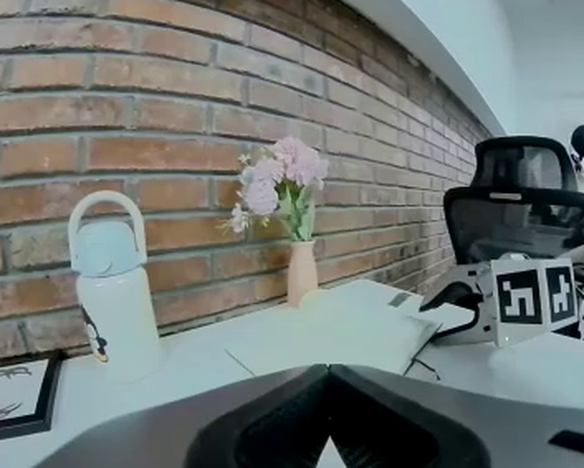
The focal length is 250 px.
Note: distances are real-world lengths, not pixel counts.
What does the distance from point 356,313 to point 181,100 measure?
0.46m

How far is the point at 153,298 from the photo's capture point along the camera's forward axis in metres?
0.36

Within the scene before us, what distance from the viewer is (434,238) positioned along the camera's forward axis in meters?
0.92

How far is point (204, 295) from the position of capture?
1.328ft

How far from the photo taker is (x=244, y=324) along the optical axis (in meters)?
0.41

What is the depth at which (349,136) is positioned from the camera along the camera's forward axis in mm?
564

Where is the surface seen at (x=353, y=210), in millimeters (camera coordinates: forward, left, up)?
(598, -149, 58)

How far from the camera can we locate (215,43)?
0.36 meters

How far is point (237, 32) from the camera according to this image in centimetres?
37.5

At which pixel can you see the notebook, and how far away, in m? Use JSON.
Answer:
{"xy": [333, 324], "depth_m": 0.393}

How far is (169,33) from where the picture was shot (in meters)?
0.32

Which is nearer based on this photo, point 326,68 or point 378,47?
point 326,68

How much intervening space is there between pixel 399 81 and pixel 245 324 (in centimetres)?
78.9

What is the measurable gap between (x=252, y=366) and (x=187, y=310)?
158 millimetres

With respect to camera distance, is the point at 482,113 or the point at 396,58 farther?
the point at 482,113

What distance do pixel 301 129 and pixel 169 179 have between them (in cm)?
26.8

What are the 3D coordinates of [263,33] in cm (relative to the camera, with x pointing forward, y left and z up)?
(40.2, 6.3, 37.4)

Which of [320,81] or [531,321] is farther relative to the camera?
[320,81]
